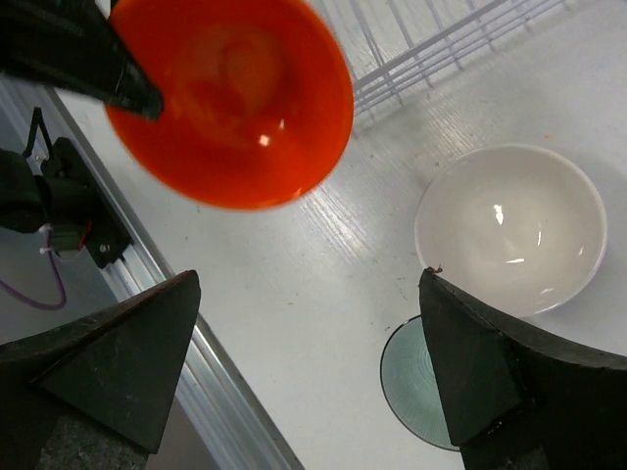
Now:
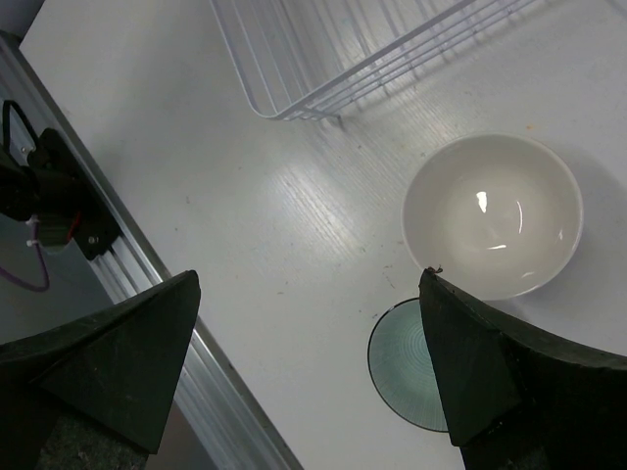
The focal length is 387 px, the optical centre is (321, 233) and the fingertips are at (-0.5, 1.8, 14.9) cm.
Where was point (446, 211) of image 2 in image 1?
[461, 222]
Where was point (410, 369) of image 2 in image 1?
[424, 385]
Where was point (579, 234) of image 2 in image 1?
[603, 249]
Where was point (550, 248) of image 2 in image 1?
[571, 263]
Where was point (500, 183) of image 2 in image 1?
[517, 195]
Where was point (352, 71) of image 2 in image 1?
[365, 81]
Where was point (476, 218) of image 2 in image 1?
[493, 231]
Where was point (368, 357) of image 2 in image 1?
[381, 371]
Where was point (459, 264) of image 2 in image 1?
[475, 278]
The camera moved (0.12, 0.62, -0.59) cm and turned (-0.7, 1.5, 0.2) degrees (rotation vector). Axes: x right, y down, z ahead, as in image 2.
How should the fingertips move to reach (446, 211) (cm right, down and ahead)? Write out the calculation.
In image 1: (461, 222)
Lens distortion: small
Corrected for the turn = (461, 222) rotated by (0.7, -1.5, -0.2) degrees = (450, 217)
Disparity in y = 217 - 211 = 6 px, too small to triangulate
Estimated depth ≈ 33.6 cm
Right of the camera = (x - centre x) × depth / focal length = (446 - 321) × 33.6 / 387 = 10.9 cm
Down from the camera = (y - centre y) × depth / focal length = (211 - 233) × 33.6 / 387 = -1.9 cm
Offset = (right, down, depth) - fingertips = (10.9, -1.9, 33.6) - (-0.5, 1.8, 14.9) = (11.4, -3.7, 18.7) cm
Between the fingers? no
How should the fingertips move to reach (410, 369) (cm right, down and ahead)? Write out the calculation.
In image 1: (424, 385)
Lens distortion: small
Corrected for the turn = (424, 385) rotated by (0.7, -1.5, -0.2) degrees = (413, 378)
Disparity in y = 378 - 369 = 9 px, too small to triangulate
Estimated depth ≈ 35.5 cm
Right of the camera = (x - centre x) × depth / focal length = (410 - 321) × 35.5 / 387 = 8.2 cm
Down from the camera = (y - centre y) × depth / focal length = (369 - 233) × 35.5 / 387 = 12.5 cm
Offset = (right, down, depth) - fingertips = (8.2, 12.5, 35.5) - (-0.5, 1.8, 14.9) = (8.7, 10.7, 20.6) cm
Between the fingers? no
